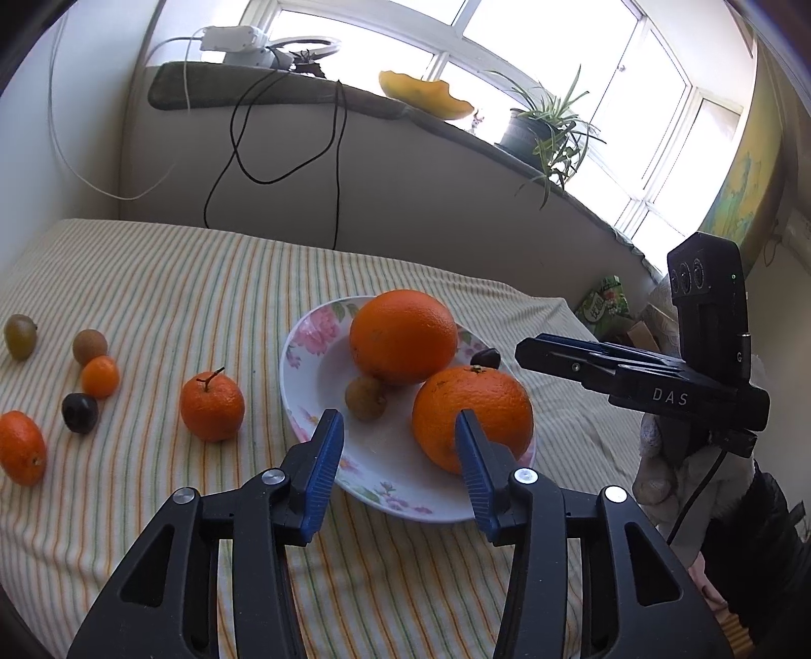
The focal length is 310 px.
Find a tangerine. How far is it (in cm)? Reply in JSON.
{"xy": [494, 394], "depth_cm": 15.6}
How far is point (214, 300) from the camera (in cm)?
21.4
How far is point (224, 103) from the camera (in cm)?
30.2
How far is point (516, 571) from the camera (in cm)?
4.7
